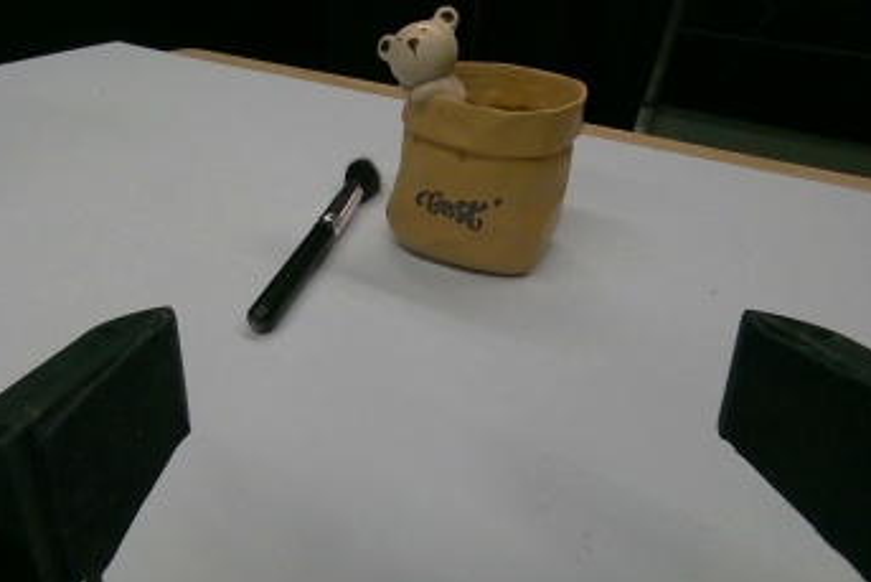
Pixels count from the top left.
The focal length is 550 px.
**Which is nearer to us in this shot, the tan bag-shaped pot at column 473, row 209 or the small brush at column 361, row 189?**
the tan bag-shaped pot

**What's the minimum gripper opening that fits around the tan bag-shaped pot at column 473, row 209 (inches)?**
roughly 2.9 inches

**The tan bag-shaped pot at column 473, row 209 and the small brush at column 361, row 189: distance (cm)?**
roughly 9.4 centimeters

